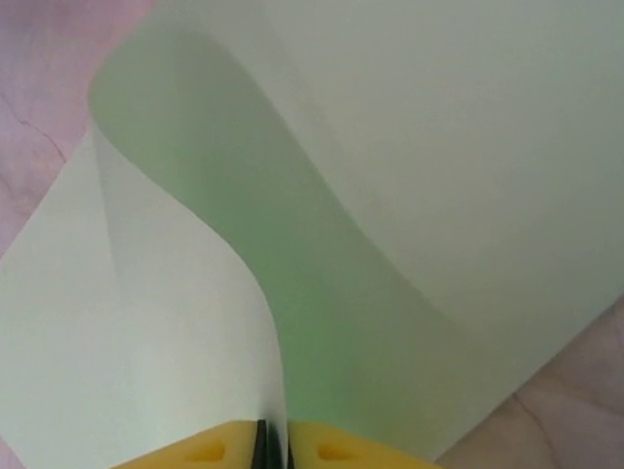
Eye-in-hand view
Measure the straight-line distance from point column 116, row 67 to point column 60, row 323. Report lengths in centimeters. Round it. It comes to 7 centimetres.
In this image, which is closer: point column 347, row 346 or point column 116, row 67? It's point column 347, row 346.
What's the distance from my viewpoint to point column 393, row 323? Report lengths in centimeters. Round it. Its depth is about 10 centimetres.
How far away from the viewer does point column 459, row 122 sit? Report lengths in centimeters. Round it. It's about 9 centimetres away.
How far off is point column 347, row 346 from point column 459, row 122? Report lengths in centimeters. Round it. About 4 centimetres, straight-line.
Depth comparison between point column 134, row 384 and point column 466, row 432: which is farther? Point column 134, row 384, it's more distant.
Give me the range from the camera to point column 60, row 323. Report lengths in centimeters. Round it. 15 centimetres.
